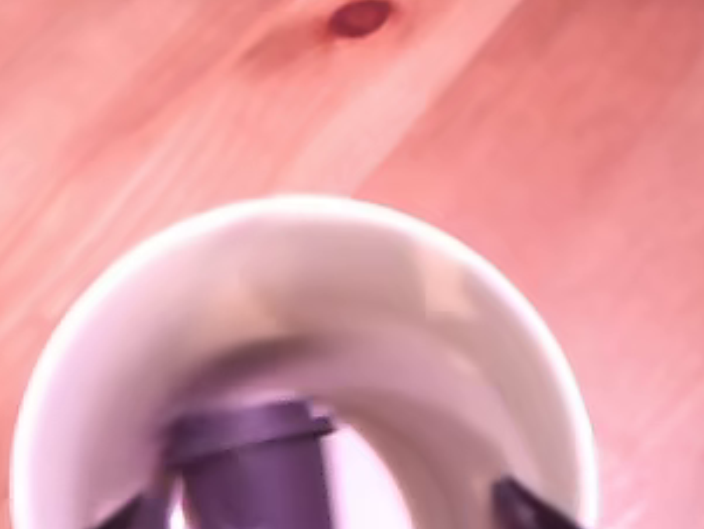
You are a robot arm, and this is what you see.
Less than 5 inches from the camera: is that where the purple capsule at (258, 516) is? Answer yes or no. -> no
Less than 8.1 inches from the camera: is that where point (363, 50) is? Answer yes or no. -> no
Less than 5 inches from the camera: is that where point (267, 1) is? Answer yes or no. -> no
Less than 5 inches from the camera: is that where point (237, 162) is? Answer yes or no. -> no
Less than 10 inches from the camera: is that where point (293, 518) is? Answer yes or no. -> yes
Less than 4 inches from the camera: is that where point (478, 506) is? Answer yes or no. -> no
